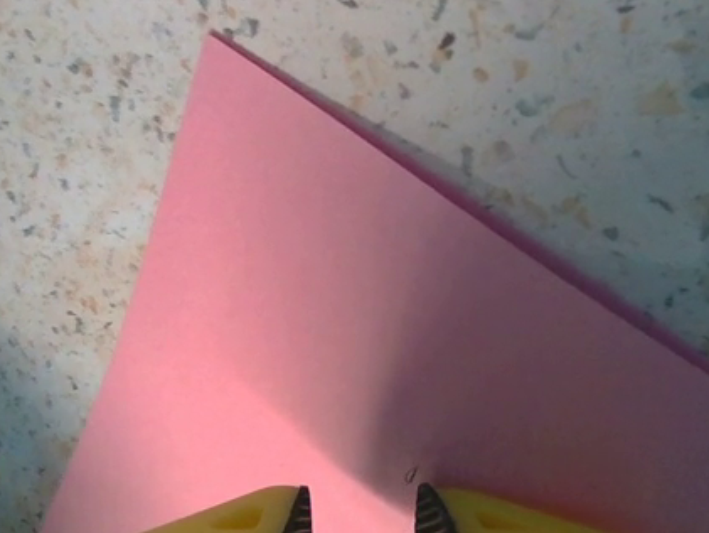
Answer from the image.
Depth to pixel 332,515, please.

10.9 centimeters

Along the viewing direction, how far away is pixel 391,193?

9.0 centimeters

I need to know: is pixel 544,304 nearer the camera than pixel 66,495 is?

yes

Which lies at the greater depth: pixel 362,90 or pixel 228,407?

pixel 228,407

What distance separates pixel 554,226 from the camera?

7.9 centimeters

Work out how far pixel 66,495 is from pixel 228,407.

6.5 centimeters

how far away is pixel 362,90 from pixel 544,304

3.7 centimeters

